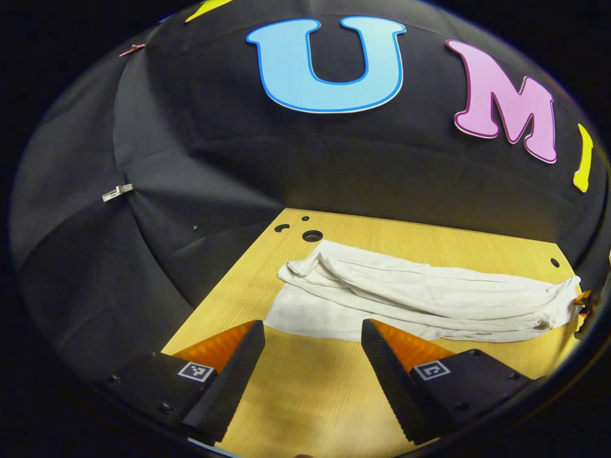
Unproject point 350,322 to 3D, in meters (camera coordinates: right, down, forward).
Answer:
(0.071, 0.170, 0.287)

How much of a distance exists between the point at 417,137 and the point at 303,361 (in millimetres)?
495

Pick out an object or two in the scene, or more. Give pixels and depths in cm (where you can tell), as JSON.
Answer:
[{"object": "wooden table", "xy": [312, 394]}, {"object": "white trousers", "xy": [414, 296], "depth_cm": 31.3}]

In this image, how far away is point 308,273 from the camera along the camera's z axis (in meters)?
0.368

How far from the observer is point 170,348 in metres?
0.240

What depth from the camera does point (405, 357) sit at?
81 millimetres

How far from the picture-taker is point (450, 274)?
0.338 metres

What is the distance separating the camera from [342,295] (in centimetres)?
33.9

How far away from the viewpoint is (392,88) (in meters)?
0.256

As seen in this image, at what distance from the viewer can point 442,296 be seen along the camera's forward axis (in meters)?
0.296

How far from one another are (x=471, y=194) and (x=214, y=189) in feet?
2.346

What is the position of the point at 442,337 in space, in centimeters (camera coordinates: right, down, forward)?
(21.8, 19.7, 22.6)

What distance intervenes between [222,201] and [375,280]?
50.4 cm

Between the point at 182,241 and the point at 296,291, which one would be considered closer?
the point at 296,291

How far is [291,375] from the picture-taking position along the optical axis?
21.4cm

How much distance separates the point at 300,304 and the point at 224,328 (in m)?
0.143

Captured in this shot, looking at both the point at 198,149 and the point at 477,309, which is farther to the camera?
the point at 198,149

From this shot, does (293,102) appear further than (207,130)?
No
